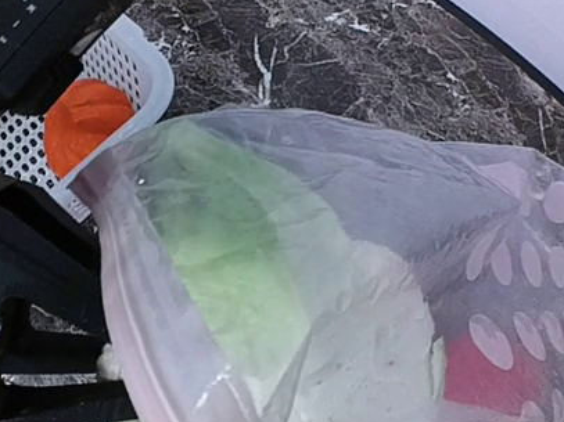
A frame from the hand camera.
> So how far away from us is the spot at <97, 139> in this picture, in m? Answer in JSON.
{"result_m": 0.303}
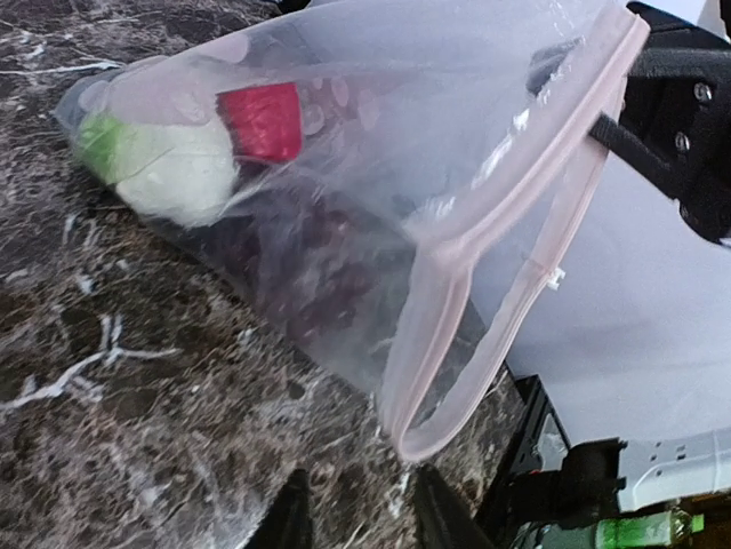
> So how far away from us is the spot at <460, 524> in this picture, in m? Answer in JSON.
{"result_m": 0.064}
